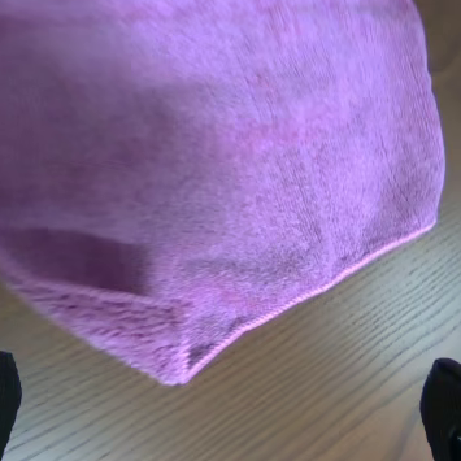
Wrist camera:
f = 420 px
the purple cloth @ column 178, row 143 fingertip range ... 0.114 m
